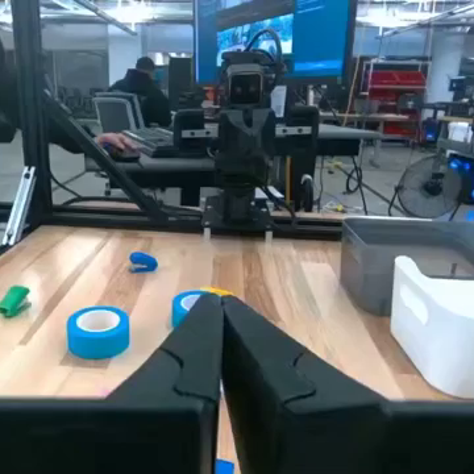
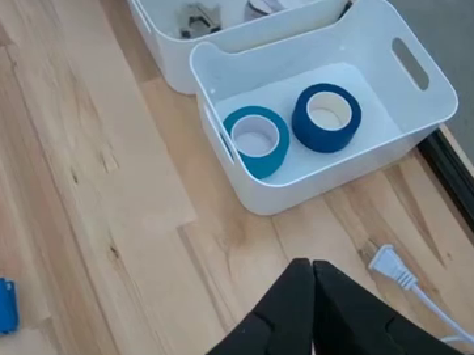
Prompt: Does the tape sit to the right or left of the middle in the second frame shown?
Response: Right

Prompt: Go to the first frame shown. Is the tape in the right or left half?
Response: Left

